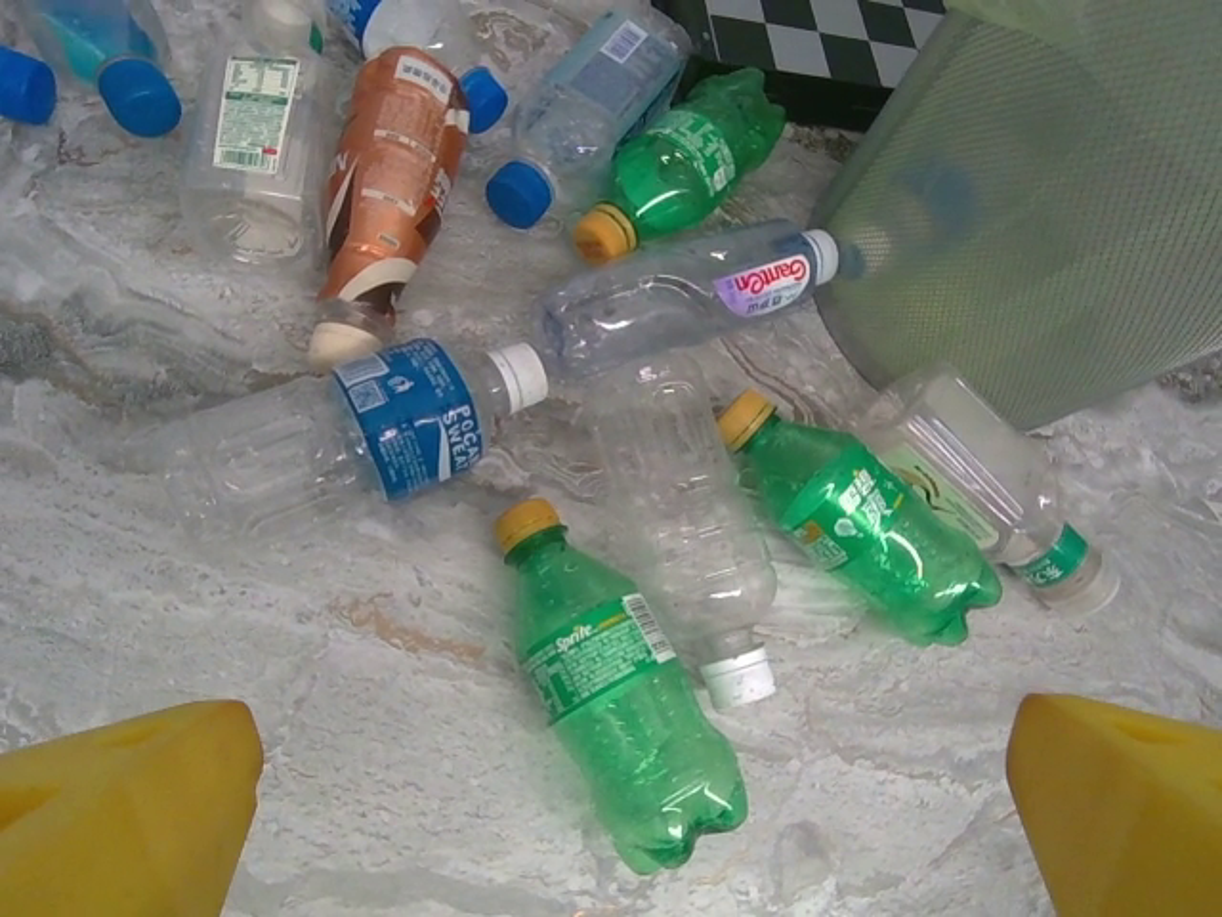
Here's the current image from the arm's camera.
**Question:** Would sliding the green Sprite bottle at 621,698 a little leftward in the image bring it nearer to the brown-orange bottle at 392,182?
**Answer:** Yes.

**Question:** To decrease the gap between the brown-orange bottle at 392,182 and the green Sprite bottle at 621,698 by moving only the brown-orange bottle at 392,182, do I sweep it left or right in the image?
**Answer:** Right.

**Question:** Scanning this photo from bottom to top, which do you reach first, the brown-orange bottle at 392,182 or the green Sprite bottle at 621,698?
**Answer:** The green Sprite bottle.

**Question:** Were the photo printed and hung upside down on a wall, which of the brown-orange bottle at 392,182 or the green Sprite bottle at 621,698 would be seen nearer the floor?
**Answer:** The brown-orange bottle.

